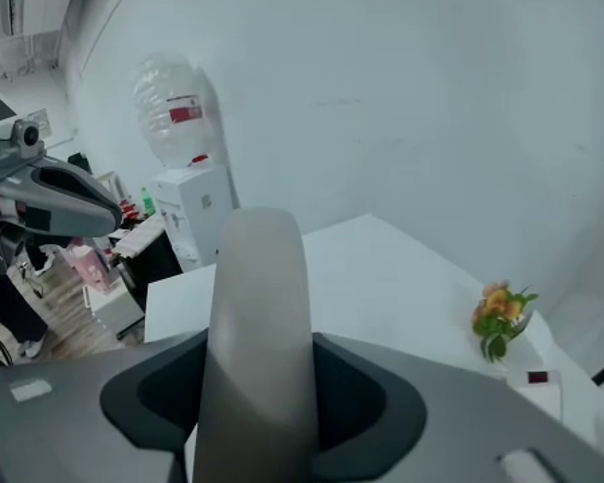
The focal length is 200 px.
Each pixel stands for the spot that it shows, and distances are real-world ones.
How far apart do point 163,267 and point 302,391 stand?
1332mm

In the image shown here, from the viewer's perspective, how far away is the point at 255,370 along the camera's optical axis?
7.0 cm

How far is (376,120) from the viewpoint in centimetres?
52.9

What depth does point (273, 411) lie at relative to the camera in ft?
0.212

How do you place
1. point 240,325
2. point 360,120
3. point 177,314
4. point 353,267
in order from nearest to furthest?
point 240,325
point 177,314
point 353,267
point 360,120

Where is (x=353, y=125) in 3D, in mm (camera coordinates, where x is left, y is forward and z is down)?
(-166, 568, -349)

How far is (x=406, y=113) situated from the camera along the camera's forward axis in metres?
0.484

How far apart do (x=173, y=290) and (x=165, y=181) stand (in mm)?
592

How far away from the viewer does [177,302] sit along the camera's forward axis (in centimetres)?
31.7

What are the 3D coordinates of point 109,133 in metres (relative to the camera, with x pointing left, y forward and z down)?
(1.997, 1.401, -1.159)

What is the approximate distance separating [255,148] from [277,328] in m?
0.819

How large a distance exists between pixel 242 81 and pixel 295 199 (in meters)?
0.513

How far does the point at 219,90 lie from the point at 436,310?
1007 millimetres

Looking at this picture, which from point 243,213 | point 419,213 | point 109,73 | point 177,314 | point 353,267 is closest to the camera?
point 243,213

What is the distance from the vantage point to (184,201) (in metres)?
0.731

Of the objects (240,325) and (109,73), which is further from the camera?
(109,73)

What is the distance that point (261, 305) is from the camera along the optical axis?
8.7 cm

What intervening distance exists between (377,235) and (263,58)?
688 millimetres

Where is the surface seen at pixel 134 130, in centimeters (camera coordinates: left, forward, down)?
(127.2, 112.8, -87.3)

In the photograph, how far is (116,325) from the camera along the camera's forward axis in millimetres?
874

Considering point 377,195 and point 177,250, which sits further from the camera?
point 177,250

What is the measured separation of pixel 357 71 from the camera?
0.473 metres

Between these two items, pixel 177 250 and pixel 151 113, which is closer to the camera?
pixel 151 113
